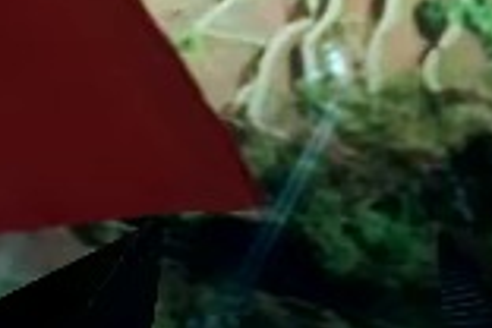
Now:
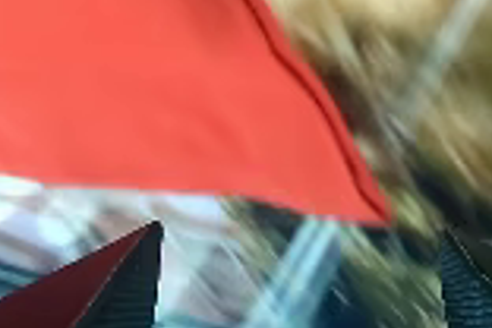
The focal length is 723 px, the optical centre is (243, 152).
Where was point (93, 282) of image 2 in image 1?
on the gripper
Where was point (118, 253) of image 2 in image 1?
on the gripper
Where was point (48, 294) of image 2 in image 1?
on the gripper
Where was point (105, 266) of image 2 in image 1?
on the gripper
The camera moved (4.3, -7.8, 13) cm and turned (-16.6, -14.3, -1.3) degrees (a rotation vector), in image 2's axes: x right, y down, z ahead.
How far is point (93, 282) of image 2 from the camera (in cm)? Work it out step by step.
In image 1: it moves with the camera, so can't triangulate
Estimated depth: about 14.0 cm
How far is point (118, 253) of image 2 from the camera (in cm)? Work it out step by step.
In image 1: it moves with the camera, so can't triangulate
Estimated depth: about 15.1 cm
